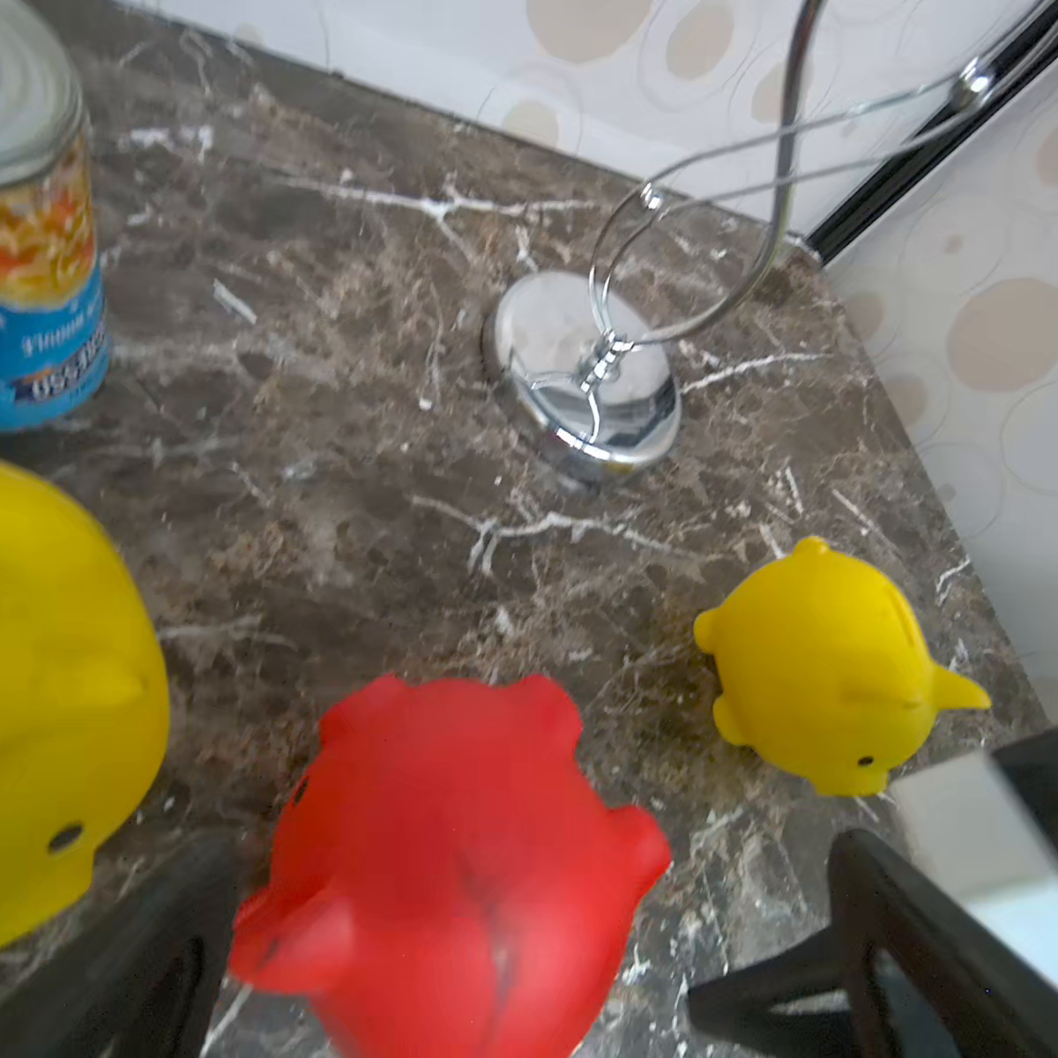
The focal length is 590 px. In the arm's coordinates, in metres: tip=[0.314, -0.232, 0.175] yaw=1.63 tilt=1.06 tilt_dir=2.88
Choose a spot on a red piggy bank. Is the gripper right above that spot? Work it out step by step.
Red piggy bank: pixel (444, 909)
Where the gripper would land: (390, 870)
Offset right in the picture ~ 0.014 m
Offset up in the picture ~ -0.008 m
Picture right, in the arm's axes = (cos(yaw), sin(yaw)) = (cos(1.63), sin(1.63)) = (-0.059, 0.998)
Picture up, in the arm's axes = (-sin(yaw), cos(yaw)) = (-0.998, -0.059)
Move = offset right * picture right + offset up * picture up = 0.014 * (-0.059, 0.998) + (-0.008) * (-0.998, -0.059) = (0.007, 0.014) m
New position = tip + move = (0.314, -0.232) + (0.007, 0.014) = (0.321, -0.218) m
Distance to move = sqrt(0.007**2 + 0.014**2) = 0.016 m
Lined up (within 0.02 m)? 0.016 < 0.02, so yes
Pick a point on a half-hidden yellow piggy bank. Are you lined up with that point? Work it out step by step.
Half-hidden yellow piggy bank: pixel (838, 689)
Where the gripper would land: (390, 870)
Offset right in the picture ~ 0.208 m
Offset up in the picture ~ 0.070 m
Picture right, in the arm's axes = (cos(yaw), sin(yaw)) = (cos(1.63), sin(1.63)) = (-0.059, 0.998)
Picture up, in the arm's axes = (-sin(yaw), cos(yaw)) = (-0.998, -0.059)
Move = offset right * picture right + offset up * picture up = 0.208 * (-0.059, 0.998) + 0.070 * (-0.998, -0.059) = (-0.082, 0.203) m
New position = tip + move = (0.314, -0.232) + (-0.082, 0.203) = (0.232, -0.029) m
Distance to move = sqrt((-0.082)**2 + 0.203**2) = 0.219 m
Lined up (within 0.02 m)? 0.219 >= 0.02, so no
